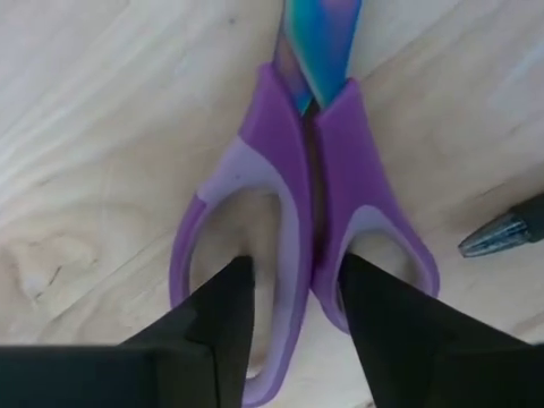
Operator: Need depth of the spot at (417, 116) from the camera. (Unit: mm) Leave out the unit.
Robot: 84
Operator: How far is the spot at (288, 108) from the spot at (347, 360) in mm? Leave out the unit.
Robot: 81
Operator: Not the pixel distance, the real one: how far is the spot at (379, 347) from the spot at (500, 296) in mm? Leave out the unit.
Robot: 48
